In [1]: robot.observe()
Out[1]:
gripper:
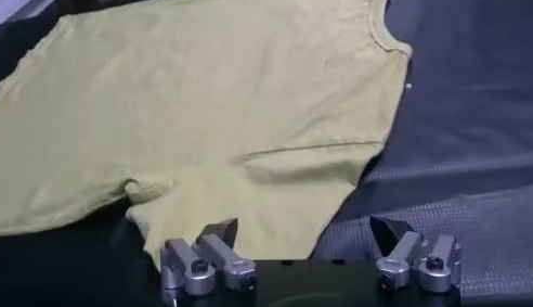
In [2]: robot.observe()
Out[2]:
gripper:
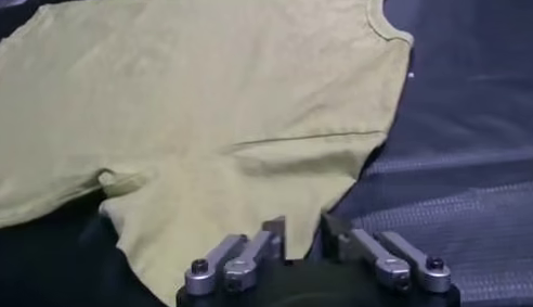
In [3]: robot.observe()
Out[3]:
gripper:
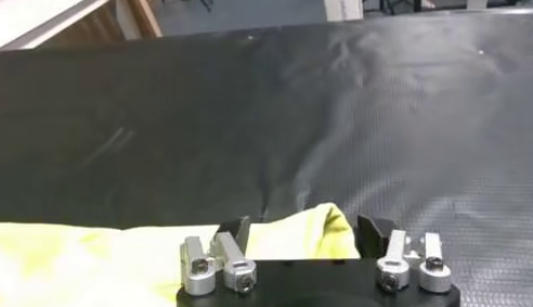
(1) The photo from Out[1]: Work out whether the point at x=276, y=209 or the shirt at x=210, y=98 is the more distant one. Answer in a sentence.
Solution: It would be the shirt at x=210, y=98.
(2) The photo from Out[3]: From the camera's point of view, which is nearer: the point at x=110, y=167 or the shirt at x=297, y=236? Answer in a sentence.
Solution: The shirt at x=297, y=236 is closer to the camera.
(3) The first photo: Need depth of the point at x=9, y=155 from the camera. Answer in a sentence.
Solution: I'd estimate 43.0 centimetres.
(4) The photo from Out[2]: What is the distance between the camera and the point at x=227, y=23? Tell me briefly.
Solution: Maybe 42.8 centimetres.
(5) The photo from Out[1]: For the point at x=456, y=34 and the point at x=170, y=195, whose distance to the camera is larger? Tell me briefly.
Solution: the point at x=456, y=34
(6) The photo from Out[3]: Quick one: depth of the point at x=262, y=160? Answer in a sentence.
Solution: The camera is 30.2 centimetres from the point at x=262, y=160.
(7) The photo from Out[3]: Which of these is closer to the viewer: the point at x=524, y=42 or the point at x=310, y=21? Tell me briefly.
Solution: The point at x=524, y=42.
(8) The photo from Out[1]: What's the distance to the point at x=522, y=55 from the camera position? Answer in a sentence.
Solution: It's about 32.4 centimetres away.
